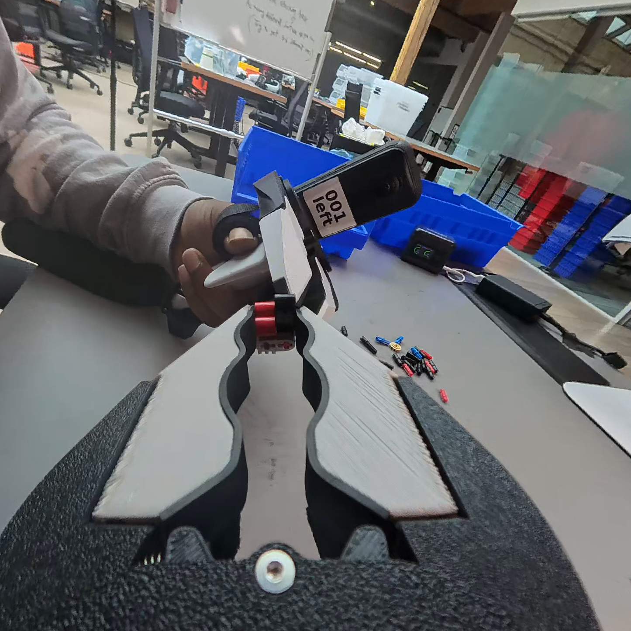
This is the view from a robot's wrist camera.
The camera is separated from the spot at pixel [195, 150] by 322 cm.
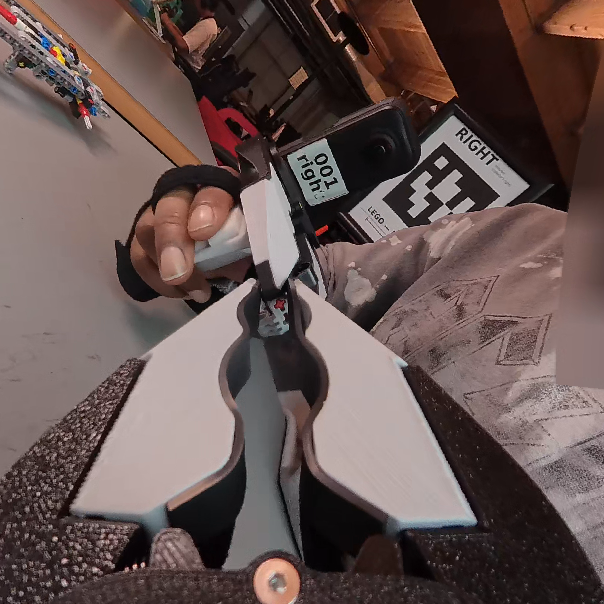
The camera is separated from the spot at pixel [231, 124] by 137 cm.
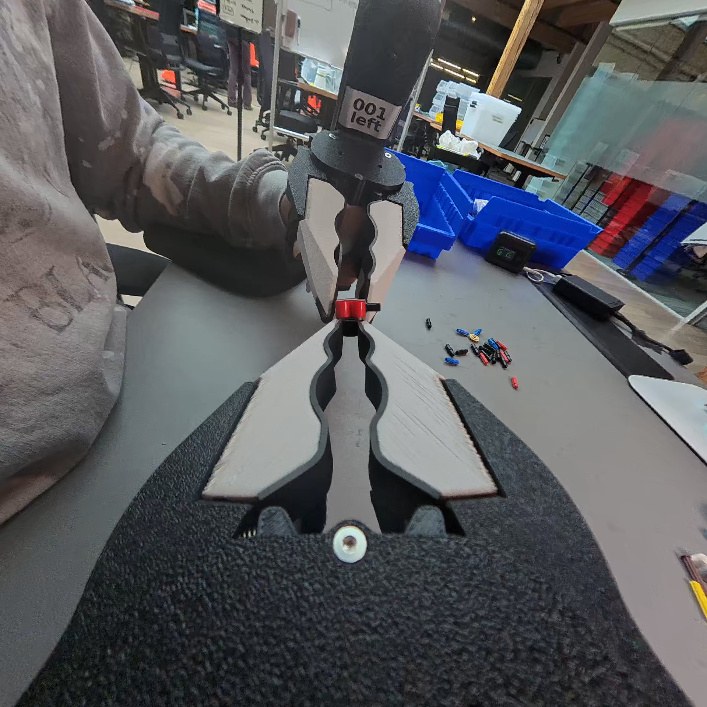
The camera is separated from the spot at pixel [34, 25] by 17 cm.
